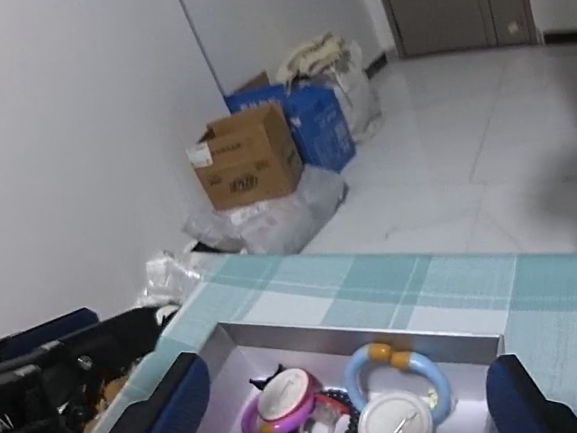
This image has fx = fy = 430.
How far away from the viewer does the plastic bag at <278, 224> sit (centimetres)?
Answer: Looks like 110.3 cm.
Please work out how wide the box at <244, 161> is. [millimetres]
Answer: I'd put it at 286 mm.
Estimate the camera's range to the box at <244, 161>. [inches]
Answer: Close to 44.1 in.
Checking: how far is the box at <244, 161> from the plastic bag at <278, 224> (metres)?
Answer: Approximately 0.199 m.
